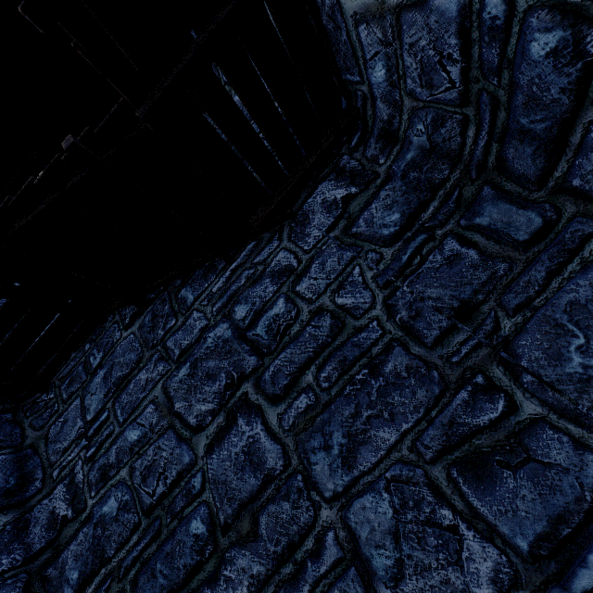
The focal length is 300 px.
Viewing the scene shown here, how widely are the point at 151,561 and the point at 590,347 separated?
3738 mm

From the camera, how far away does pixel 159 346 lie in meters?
3.57

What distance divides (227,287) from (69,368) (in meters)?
2.89

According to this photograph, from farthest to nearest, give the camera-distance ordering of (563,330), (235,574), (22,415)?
1. (22,415)
2. (235,574)
3. (563,330)

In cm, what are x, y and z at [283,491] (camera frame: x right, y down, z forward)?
(-10, 151, 230)

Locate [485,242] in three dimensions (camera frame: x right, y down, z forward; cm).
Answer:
(145, -41, 227)

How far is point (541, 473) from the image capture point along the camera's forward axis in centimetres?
168

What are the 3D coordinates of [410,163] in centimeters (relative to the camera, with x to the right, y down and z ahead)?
(107, -124, 277)

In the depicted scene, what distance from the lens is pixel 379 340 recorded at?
2375mm

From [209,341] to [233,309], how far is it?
0.44m

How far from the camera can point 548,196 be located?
209cm

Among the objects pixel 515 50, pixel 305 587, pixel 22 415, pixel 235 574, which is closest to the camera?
pixel 515 50

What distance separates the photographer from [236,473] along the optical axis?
2529 millimetres

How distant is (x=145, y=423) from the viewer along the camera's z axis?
3221mm

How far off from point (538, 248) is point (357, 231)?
1.39 m

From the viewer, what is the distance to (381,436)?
2.12 meters

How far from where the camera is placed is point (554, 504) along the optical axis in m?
1.61

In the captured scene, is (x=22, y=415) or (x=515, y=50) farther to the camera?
(x=22, y=415)

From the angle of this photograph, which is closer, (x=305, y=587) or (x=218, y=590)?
(x=305, y=587)

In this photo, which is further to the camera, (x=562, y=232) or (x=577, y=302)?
(x=562, y=232)

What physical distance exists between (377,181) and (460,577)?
303 cm

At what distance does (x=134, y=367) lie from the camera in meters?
3.64

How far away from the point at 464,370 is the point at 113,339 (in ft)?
13.7
